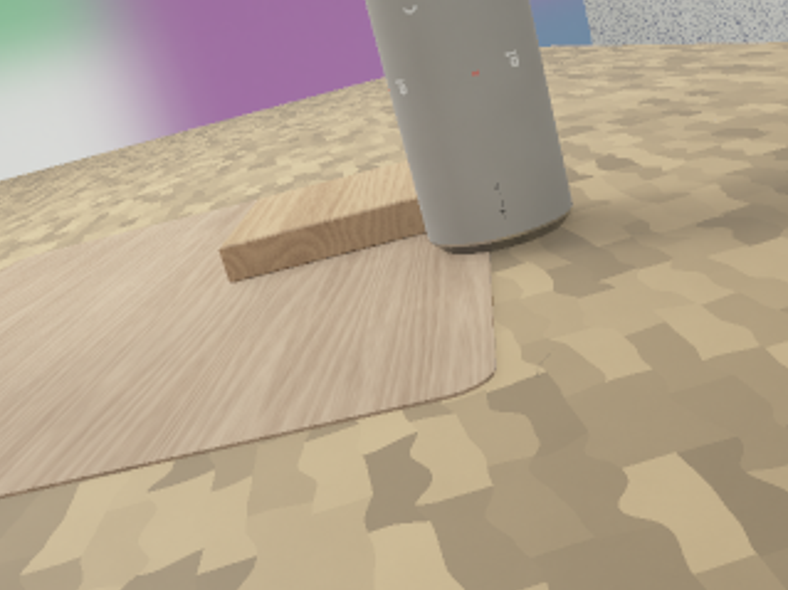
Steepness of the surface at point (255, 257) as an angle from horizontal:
90 deg
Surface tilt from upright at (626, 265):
90 deg
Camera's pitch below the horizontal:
15 deg
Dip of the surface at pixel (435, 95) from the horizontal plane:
90 deg
